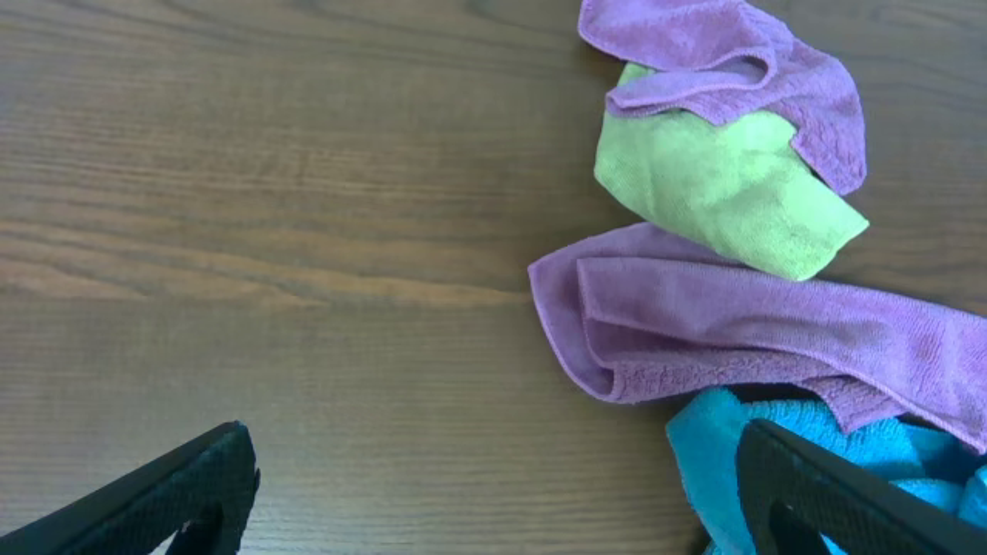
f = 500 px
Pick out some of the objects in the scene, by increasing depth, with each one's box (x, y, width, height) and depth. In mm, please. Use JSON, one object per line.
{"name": "blue towel", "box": [666, 388, 321, 167], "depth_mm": 296}
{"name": "purple towel", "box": [529, 224, 458, 228], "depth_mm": 310}
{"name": "green towel", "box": [595, 111, 273, 170], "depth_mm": 327}
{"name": "purple towel", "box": [578, 0, 289, 196], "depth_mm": 347}

